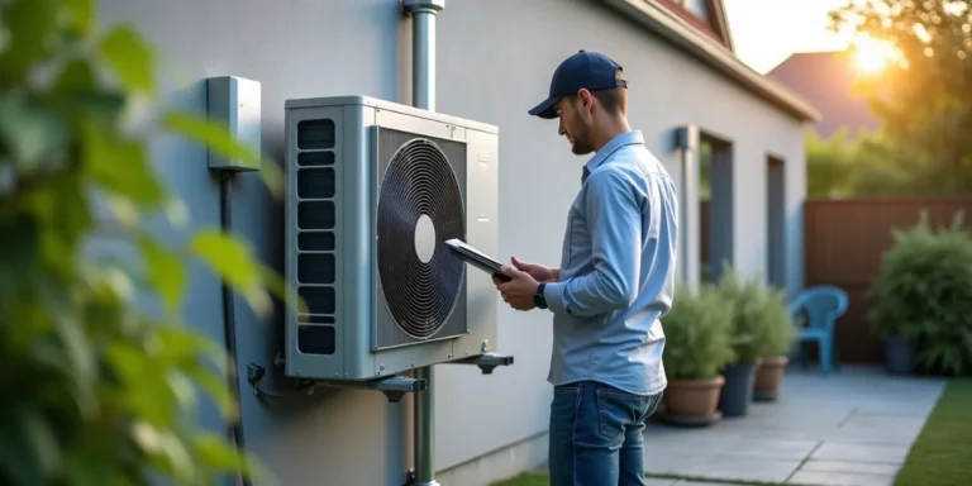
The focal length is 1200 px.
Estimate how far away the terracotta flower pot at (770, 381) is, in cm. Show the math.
Edge pixels: (773, 357), (767, 401)
True size ~ 34.2 cm
Size in pixels = sqrt((773 - 767)**2 + (401 - 357)**2) = 44 px
Depth = focal length * true size / size in pixels = 1200 * 34.2 / 44 = 932.7 cm
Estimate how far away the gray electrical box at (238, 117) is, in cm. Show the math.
Edge pixels: (233, 75), (233, 170)
True size ~ 27.6 cm
Size in pixels = 170 - 75 = 95 px
Depth = focal length * true size / size in pixels = 1200 * 27.6 / 95 = 348.6 cm
